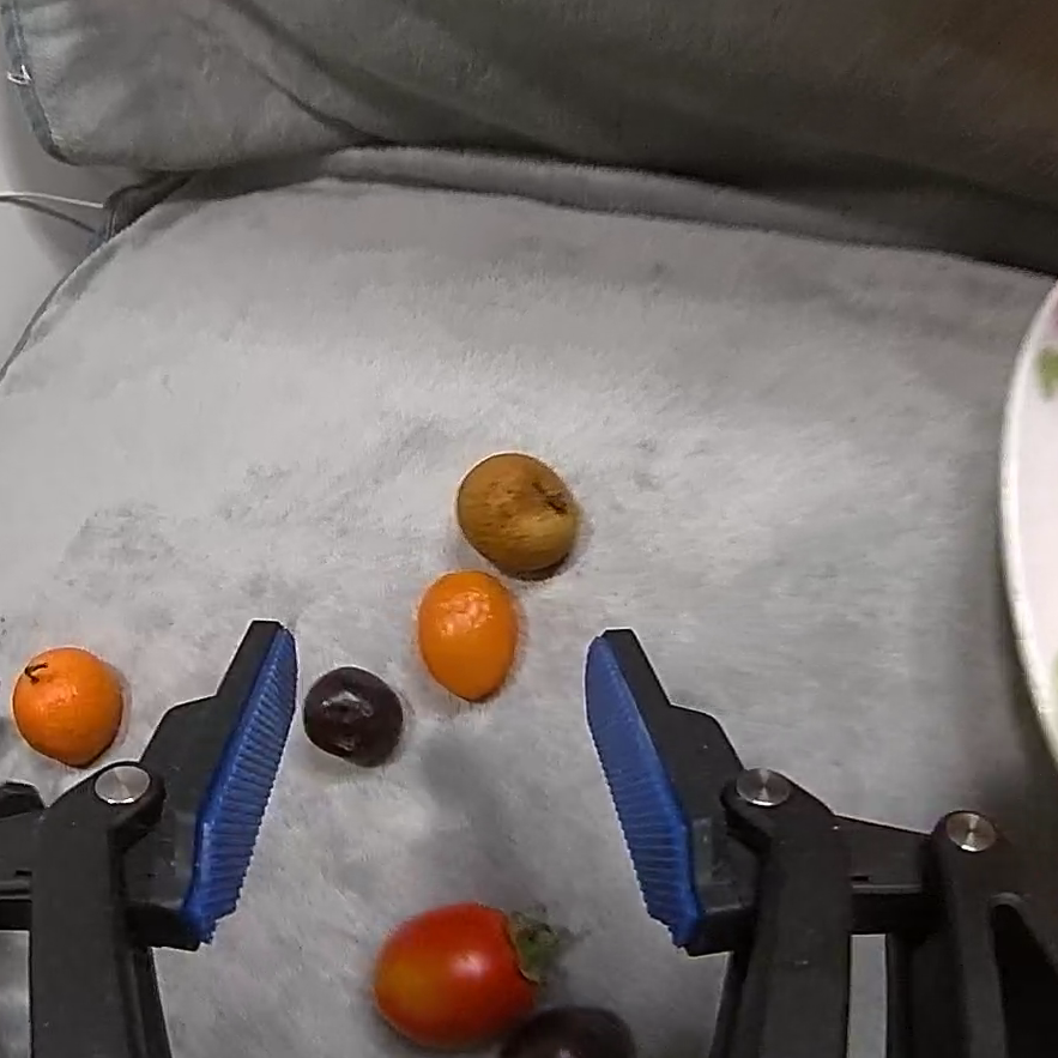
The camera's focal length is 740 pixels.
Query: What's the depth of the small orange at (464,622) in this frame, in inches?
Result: Seen from the camera, the small orange at (464,622) lies at a depth of 6.3in.
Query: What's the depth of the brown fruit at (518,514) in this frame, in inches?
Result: Seen from the camera, the brown fruit at (518,514) lies at a depth of 6.5in.
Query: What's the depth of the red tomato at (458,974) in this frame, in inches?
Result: Seen from the camera, the red tomato at (458,974) lies at a depth of 4.4in.
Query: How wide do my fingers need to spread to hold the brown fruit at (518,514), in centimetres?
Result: The span of the brown fruit at (518,514) from edge to edge is 3.0cm.
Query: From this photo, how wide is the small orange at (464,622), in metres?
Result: Measured across, the small orange at (464,622) comes to 0.023m.
